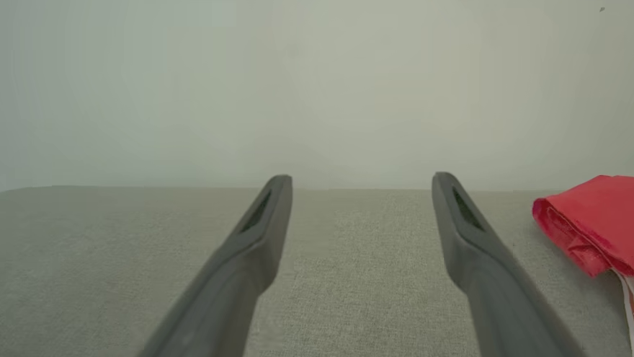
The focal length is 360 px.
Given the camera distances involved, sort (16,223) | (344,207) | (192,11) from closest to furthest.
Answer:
(344,207) → (16,223) → (192,11)

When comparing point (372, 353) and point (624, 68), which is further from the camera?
point (624, 68)

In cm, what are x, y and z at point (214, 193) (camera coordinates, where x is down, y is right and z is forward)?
(2.0, -13.7, 51.0)

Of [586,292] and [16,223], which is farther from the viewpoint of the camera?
[16,223]

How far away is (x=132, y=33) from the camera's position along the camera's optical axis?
2.104 ft

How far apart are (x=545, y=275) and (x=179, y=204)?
41.5cm

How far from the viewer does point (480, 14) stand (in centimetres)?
46.3

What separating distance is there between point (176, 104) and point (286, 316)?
51.3 cm

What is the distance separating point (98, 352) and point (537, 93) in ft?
1.885

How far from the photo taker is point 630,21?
1.331 ft

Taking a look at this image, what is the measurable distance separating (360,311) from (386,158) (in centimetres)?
36.2

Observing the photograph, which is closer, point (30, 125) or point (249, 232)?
point (249, 232)

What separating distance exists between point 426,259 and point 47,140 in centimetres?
81.9

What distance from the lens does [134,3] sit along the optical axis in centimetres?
61.9

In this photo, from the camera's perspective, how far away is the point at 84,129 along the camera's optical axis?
0.756 meters

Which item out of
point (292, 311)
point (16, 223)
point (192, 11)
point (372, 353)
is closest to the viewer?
point (372, 353)

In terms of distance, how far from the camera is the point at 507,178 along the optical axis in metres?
0.539

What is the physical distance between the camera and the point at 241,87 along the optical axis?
2.036 ft

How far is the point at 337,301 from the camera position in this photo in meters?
0.278

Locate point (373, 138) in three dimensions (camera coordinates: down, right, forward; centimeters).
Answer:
(-6.7, 9.4, 58.5)

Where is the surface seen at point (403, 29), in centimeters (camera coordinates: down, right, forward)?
(-21.9, 12.5, 50.4)

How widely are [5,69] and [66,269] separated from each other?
60.1 centimetres

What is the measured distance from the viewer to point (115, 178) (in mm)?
783
